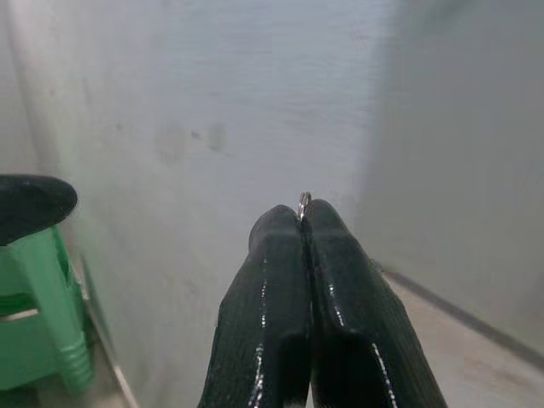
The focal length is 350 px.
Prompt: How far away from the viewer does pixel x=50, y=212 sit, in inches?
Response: 6 in

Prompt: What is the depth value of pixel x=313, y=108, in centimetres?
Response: 17 cm

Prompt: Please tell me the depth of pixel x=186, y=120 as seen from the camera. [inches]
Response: 12 in

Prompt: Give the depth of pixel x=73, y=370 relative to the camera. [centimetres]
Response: 95 cm

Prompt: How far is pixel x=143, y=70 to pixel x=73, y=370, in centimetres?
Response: 94 cm

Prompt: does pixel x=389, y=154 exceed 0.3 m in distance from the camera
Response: no

